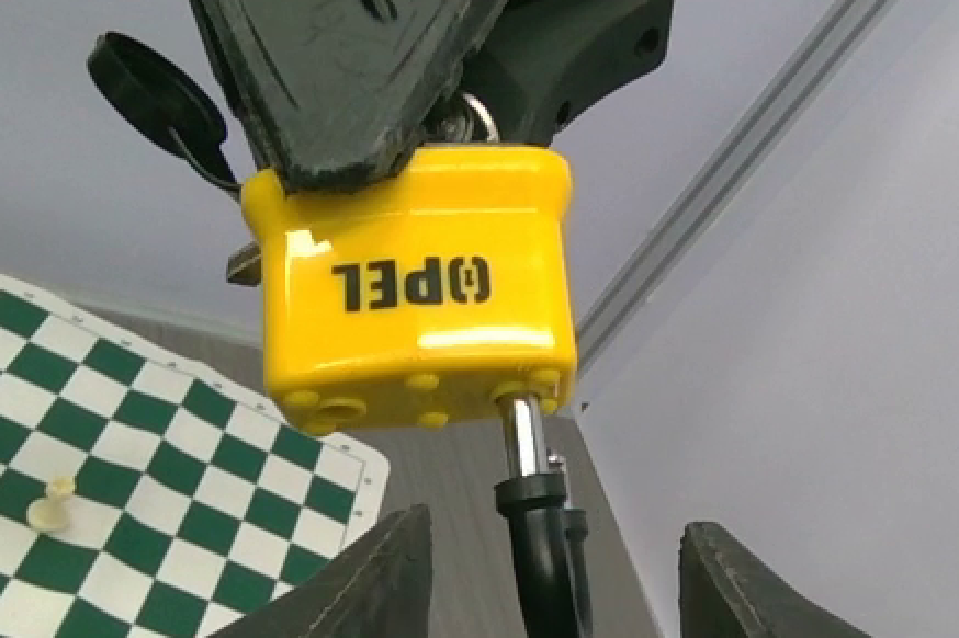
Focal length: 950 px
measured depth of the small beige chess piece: 58.7 cm
